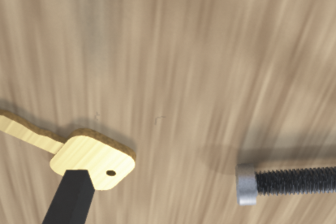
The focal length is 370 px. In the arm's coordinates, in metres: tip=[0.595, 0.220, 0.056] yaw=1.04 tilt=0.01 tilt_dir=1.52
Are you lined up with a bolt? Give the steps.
Bolt: pixel (299, 181)
Going straight down, the gripper lands at: (247, 125)
Offset right in the picture ≈ 0.019 m
Offset up in the picture ≈ -0.019 m
Picture right, in the arm's axes = (cos(yaw), sin(yaw)) = (cos(1.04), sin(1.04)) = (0.506, 0.862)
Picture up, in the arm's axes = (-sin(yaw), cos(yaw)) = (-0.862, 0.506)
Move = offset right · picture right + offset up · picture up = 0.019 · (0.506, 0.862) + (-0.019) · (-0.862, 0.506) = (0.026, 0.007) m
New position = tip + move = (0.595, 0.220) + (0.026, 0.007) = (0.621, 0.227) m
Distance to move = √(0.026² + 0.007²) = 0.027 m
Lined up (within 0.02 m)? 0.027 ≥ 0.02, so no
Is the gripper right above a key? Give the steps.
Key: pixel (69, 150)
Going straight down, the gripper lands at: (247, 125)
Offset right in the picture ≈ -0.065 m
Offset up in the picture ≈ -0.008 m
Picture right, in the arm's axes = (cos(yaw), sin(yaw)) = (cos(1.04), sin(1.04)) = (0.506, 0.862)
Picture up, in the arm's axes = (-sin(yaw), cos(yaw)) = (-0.862, 0.506)
Move = offset right · picture right + offset up · picture up = -0.065 · (0.506, 0.862) + (-0.008) · (-0.862, 0.506) = (-0.026, -0.060) m
New position = tip + move = (0.595, 0.220) + (-0.026, -0.060) = (0.569, 0.160) m
Distance to move = √((-0.026)² + (-0.060)²) = 0.065 m
Lined up (within 0.02 m)? 0.065 ≥ 0.02, so no
